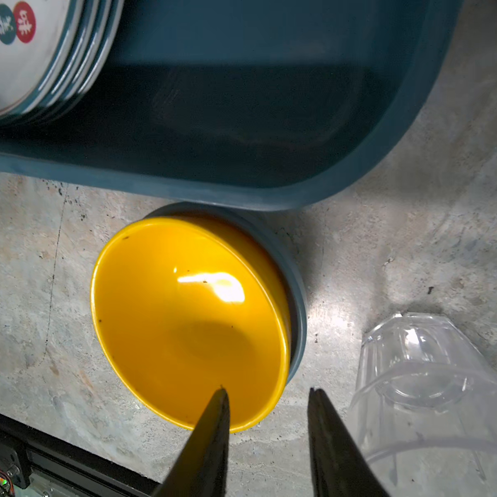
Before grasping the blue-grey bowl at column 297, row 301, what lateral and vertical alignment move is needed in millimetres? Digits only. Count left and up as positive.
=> (-16, 2)
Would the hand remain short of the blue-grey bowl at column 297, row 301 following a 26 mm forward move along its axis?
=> Yes.
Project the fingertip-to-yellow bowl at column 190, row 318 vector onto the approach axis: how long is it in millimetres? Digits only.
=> 72
